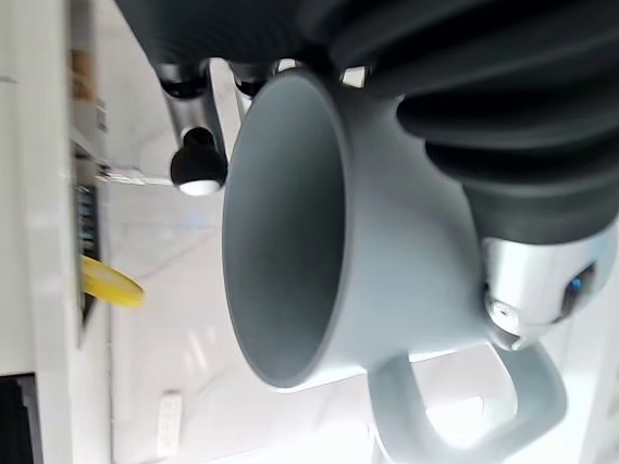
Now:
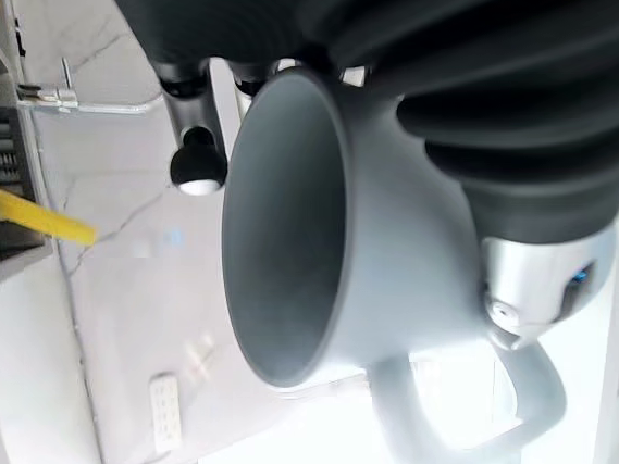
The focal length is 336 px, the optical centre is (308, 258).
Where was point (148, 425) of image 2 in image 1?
[153, 432]
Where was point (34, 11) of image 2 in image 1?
[117, 94]
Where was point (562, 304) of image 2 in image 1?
on the gripper
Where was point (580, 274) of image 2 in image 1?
on the gripper
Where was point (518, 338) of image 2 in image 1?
on the gripper
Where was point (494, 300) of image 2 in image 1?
on the gripper
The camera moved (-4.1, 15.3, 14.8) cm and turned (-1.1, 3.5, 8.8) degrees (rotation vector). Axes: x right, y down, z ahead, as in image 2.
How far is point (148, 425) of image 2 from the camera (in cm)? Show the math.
Match in image 1: (153, 432)
Lens distortion: small
Corrected for the turn = (153, 432) rotated by (1.1, -3.5, -8.8) degrees = (158, 452)
Disparity in y = 452 - 425 = 27 px
Pixels from centre = 452 - 258 = 194 px
Depth = (focal length * move down - pixels from centre * move ahead) / disparity = (336 * 15.3 - 194 * 14.8) / 27 = (5140.8 - 2871.2) / 27 = 2269.6 / 27 = 84.1 cm
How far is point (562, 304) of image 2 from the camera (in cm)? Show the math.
Match in image 1: it moves with the camera, so can't triangulate
Depth by eye ≈ 7.5 cm
